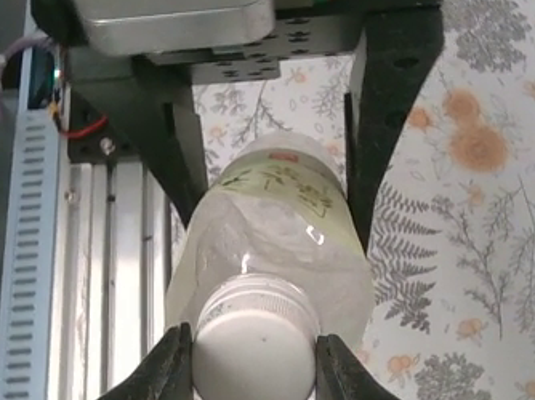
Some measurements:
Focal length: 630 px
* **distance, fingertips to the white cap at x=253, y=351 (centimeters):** 0.9
